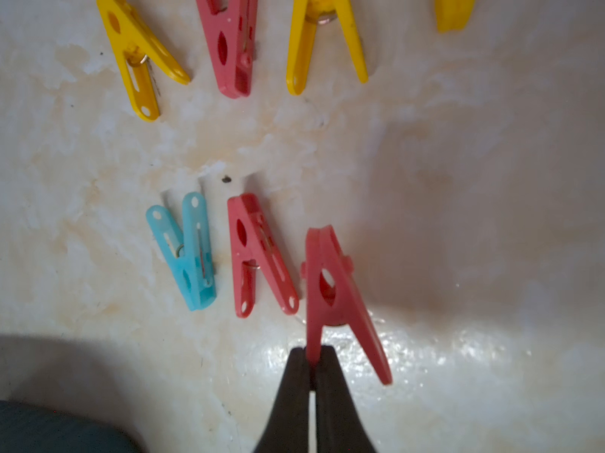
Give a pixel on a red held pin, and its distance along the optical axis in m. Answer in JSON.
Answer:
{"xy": [331, 290], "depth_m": 0.082}

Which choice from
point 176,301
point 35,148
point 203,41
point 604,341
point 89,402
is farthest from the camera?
point 89,402

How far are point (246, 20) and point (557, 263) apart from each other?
0.471 ft

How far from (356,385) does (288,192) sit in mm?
91

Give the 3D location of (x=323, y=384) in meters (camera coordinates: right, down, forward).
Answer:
(0.006, 0.042, 0.073)

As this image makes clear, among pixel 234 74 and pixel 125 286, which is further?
pixel 125 286

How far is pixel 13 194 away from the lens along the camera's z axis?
0.642ft

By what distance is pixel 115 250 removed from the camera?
16.5 centimetres

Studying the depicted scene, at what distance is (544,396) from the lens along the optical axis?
94mm

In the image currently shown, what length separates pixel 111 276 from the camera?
0.562 feet

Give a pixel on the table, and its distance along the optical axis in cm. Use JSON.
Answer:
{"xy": [493, 195], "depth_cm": 8.8}

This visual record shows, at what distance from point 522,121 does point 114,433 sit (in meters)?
0.290

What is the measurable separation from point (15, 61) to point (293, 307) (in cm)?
23.4

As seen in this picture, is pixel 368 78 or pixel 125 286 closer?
pixel 368 78

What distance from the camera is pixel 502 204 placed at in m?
0.088

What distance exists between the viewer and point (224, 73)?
0.105 m

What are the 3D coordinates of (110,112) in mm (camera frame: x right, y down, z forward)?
(-110, -61, 147)

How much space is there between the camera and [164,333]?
16.2 cm

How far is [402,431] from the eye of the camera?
0.116 m
